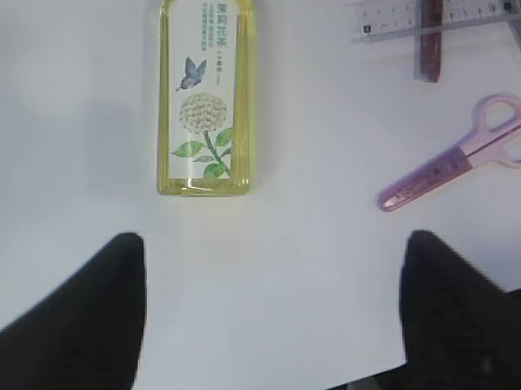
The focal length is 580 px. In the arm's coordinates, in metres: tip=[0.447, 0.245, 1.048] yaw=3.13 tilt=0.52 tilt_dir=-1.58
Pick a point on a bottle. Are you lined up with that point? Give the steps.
Bottle: pixel (206, 56)
Where the gripper would land: (267, 228)
Gap right in the picture ≈ -0.039 m
Gap up in the picture ≈ 0.106 m
Picture right, in the arm's axes = (cos(yaw), sin(yaw)) = (cos(3.13), sin(3.13)) = (-1.000, 0.012)
Picture up, in the arm's axes = (-sin(yaw), cos(yaw)) = (-0.012, -1.000)
Move = gap right * picture right + gap up * picture up = -0.039 * (-1.000, 0.012) + 0.106 * (-0.012, -1.000) = (0.038, -0.106) m
Goal = tip + move = (0.447, 0.245) + (0.038, -0.106) = (0.485, 0.139) m
Length of the move = sqrt(0.038^2 + (-0.106)^2) = 0.113 m
Lined up (within 0.02 m)? 0.113 >= 0.02, so no
